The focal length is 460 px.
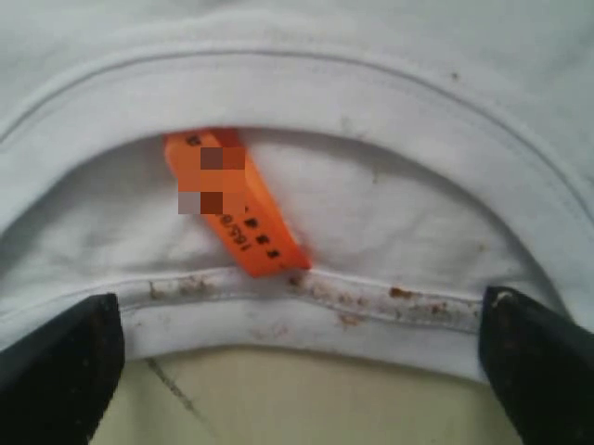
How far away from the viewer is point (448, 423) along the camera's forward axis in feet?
0.444

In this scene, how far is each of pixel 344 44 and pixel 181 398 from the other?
0.113 meters

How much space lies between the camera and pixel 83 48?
0.110 m

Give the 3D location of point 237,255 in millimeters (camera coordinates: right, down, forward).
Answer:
(-15, 13, 115)

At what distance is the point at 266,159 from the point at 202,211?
2.0cm

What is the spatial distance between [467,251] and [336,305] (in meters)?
0.037

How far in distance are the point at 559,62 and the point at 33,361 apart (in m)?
0.126

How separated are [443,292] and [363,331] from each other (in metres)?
0.024

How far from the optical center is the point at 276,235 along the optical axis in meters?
0.113

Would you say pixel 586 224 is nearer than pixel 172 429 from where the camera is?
Yes

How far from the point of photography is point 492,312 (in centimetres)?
11.3

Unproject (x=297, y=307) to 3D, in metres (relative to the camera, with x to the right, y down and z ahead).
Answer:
(0.001, 0.029, 0.126)

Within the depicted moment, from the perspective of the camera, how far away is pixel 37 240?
125 millimetres

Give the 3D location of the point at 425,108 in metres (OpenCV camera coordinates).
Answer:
(0.031, -0.022, 0.109)

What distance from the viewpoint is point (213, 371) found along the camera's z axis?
0.138 meters

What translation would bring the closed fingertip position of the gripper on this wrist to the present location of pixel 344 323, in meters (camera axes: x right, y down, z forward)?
(0.012, 0.001, 0.006)

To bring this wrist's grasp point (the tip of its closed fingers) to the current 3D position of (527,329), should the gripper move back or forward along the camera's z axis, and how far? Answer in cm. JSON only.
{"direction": "back", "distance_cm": 2.2}

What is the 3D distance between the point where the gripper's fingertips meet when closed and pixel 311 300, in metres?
0.007

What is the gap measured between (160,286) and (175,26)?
0.224 ft

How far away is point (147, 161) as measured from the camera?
11.7cm

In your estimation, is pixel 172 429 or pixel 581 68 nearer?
pixel 581 68

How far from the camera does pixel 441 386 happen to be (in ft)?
0.434

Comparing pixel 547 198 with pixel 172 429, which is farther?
pixel 172 429

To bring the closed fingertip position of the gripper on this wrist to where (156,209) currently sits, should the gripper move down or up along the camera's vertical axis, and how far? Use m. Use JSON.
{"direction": "up", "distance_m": 0.030}

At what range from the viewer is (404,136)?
0.110 meters
